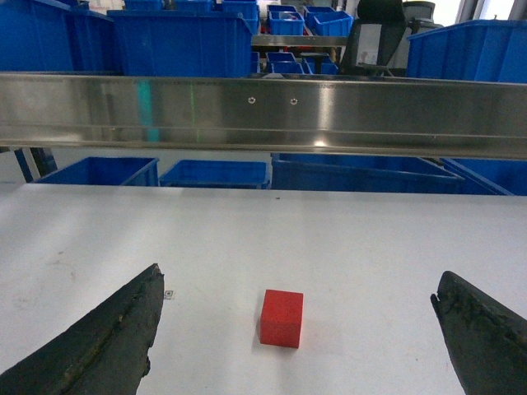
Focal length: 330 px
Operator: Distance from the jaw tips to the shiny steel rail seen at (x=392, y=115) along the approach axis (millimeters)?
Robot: Looks like 381mm.
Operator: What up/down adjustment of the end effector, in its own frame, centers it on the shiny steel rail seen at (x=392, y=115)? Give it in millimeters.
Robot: It's 52mm down.
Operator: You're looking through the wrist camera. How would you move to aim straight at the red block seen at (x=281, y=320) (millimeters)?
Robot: Move the gripper 1mm left and 157mm down.
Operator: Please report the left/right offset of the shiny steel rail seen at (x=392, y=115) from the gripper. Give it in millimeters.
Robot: Looks like 154mm right.
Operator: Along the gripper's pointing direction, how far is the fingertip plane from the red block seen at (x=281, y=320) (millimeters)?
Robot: That'd be 117mm.
